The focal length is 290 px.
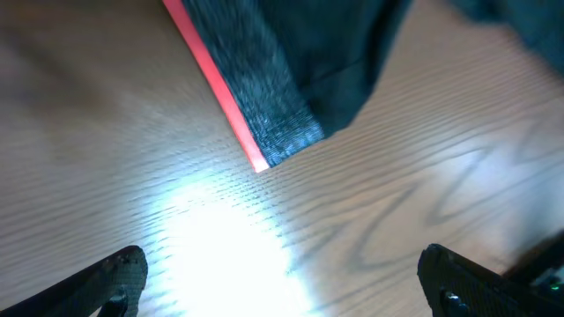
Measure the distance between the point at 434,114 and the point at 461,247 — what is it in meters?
0.170

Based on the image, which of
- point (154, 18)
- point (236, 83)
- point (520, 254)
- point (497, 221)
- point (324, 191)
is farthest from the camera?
point (520, 254)

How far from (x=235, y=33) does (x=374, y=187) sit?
16.3cm

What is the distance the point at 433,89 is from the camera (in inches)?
9.86

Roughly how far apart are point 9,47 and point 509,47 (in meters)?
0.388

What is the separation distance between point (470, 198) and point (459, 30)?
0.574 feet

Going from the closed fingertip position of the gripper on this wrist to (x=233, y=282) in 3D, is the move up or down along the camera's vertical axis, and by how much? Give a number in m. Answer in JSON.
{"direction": "down", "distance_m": 0.056}

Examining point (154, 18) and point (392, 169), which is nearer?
point (154, 18)

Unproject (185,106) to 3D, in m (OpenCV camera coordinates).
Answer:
(-0.058, -0.031, 0.168)

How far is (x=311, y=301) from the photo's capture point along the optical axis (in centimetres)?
24.3

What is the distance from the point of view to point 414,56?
0.234 metres

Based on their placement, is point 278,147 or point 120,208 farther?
point 278,147

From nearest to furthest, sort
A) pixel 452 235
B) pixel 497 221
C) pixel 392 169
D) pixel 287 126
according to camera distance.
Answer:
1. pixel 287 126
2. pixel 392 169
3. pixel 452 235
4. pixel 497 221

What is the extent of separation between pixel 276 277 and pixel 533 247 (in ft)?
1.325

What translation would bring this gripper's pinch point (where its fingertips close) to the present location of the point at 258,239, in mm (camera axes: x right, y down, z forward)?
(-18, 25, 113)

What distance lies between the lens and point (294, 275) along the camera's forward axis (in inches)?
9.02

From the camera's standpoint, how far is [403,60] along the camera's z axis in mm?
229

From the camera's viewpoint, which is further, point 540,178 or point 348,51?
point 540,178

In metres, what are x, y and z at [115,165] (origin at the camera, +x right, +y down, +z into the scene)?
(-0.094, 0.004, 0.159)

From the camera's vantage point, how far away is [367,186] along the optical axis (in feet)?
0.791

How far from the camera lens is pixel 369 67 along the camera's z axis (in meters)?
0.216

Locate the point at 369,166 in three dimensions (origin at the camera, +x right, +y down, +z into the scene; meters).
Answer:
(0.071, 0.007, 0.238)

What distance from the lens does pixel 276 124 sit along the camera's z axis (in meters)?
0.193

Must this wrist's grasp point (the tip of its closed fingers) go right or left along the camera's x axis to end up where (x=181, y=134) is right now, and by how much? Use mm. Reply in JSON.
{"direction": "left", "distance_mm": 61}

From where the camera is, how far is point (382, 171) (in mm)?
245

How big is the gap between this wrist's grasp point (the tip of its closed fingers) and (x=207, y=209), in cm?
10.4

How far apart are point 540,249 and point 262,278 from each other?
1.436 ft
